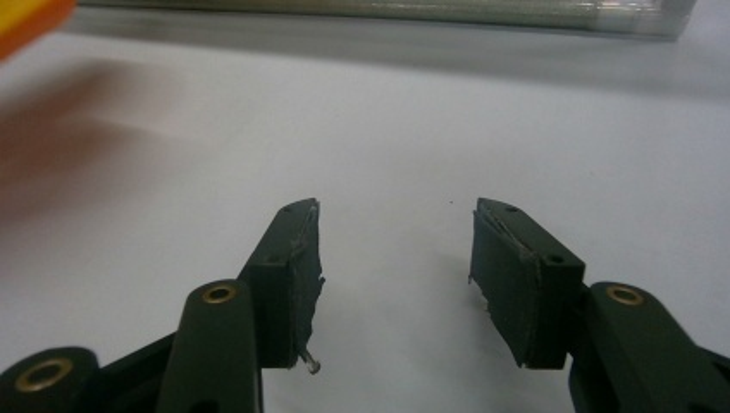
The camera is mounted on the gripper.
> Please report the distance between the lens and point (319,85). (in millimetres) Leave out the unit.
193
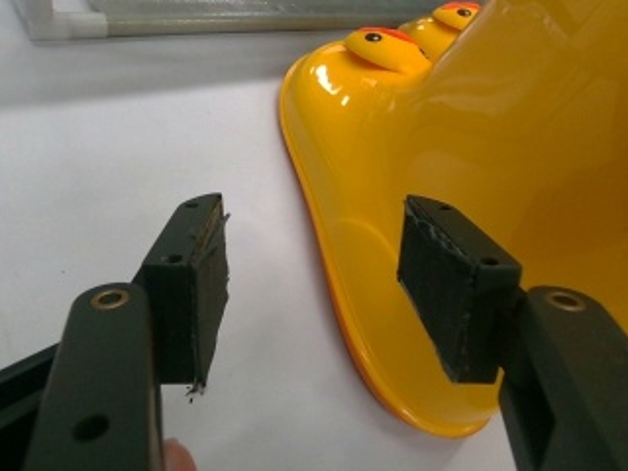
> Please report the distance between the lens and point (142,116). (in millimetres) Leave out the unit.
191
